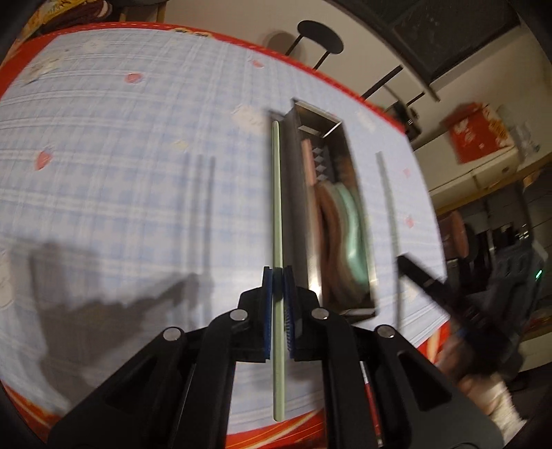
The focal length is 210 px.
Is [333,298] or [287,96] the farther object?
[287,96]

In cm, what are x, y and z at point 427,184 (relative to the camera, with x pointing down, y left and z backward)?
(-32.2, -131.4, -148.4)

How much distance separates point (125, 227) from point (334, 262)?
21.4cm

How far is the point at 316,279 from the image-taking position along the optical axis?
0.187 metres

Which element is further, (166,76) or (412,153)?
(412,153)

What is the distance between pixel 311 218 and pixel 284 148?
11.9 cm

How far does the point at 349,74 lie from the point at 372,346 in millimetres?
1487

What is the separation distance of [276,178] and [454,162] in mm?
1885

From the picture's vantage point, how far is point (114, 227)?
146 millimetres

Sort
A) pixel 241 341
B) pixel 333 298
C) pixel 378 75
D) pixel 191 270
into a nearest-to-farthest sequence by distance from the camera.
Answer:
pixel 241 341 → pixel 191 270 → pixel 333 298 → pixel 378 75

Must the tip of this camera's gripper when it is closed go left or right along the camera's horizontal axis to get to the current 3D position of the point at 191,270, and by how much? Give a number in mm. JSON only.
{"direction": "left", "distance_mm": 73}

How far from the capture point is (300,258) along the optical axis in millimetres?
212

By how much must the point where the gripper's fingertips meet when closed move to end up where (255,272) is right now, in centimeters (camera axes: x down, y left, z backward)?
(1.4, 2.0, -6.9)

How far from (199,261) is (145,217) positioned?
0.209ft

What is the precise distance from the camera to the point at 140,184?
16.8 centimetres

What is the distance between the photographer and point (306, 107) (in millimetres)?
268

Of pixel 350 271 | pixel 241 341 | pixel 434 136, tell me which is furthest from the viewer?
pixel 434 136

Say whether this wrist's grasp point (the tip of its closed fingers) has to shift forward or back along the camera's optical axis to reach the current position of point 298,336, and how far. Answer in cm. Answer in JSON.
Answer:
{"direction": "back", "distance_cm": 5.8}

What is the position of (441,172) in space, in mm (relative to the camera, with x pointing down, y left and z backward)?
(-412, -1392, -1361)

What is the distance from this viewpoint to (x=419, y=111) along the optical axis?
1301 mm

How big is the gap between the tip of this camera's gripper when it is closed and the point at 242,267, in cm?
7.2

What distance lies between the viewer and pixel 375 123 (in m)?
0.477

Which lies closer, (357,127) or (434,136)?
(357,127)

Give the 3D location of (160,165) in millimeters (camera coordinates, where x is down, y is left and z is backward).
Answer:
(-55, 114, -184)

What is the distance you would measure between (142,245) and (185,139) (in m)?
0.122

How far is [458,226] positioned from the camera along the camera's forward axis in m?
0.817

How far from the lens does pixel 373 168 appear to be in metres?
0.380
